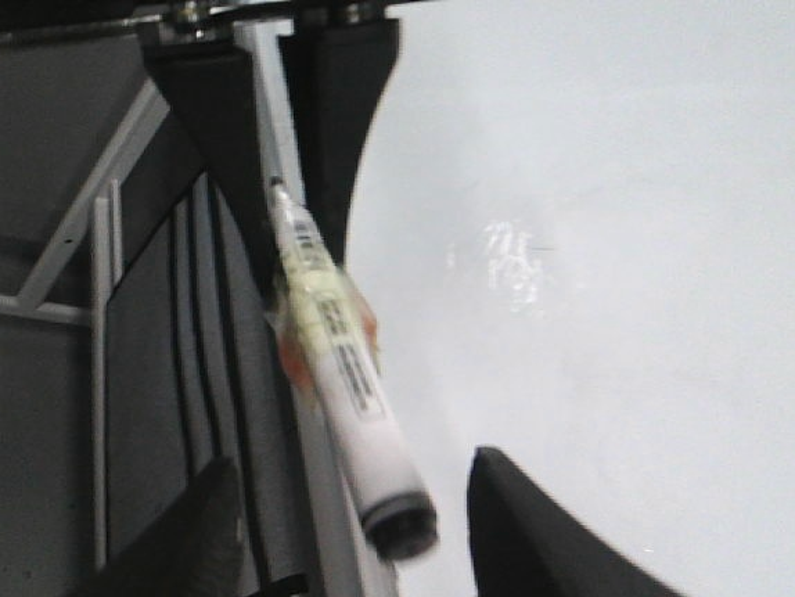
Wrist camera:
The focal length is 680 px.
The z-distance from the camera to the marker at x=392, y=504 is 11.0 centimeters.
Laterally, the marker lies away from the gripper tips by 0.4 centimeters right.
